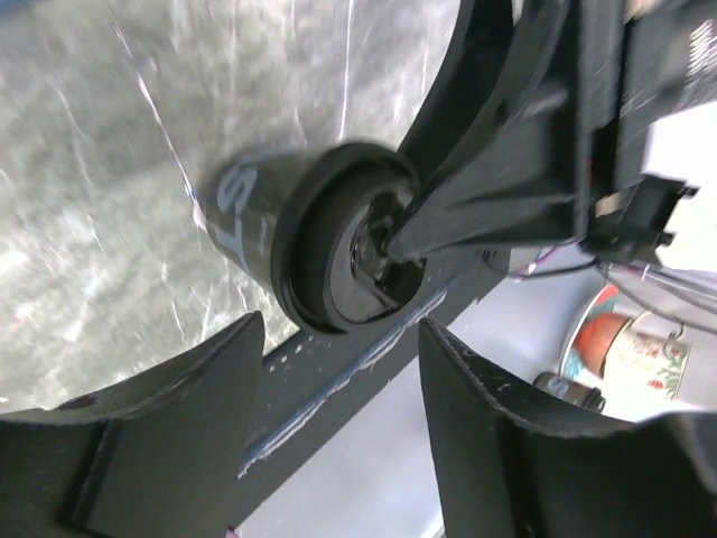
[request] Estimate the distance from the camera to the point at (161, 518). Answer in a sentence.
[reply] The camera is separated from the point at (161, 518) by 7.6 cm.
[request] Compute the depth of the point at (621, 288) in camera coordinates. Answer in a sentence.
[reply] The camera sees the point at (621, 288) at a depth of 77.8 cm.
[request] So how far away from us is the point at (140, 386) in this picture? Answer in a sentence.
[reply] The point at (140, 386) has a depth from the camera of 8.4 cm.
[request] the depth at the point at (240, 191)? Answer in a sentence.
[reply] From the viewpoint of this photo, the point at (240, 191) is 20.5 cm away.
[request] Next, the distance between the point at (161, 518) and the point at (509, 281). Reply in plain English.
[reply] Straight-line distance, the point at (161, 518) to the point at (509, 281): 52.2 cm.
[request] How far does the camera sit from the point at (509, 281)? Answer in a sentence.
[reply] The camera's distance to the point at (509, 281) comes out to 54.7 cm.
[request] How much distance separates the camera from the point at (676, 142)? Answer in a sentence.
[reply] Looking through the camera, the point at (676, 142) is about 63.2 cm away.
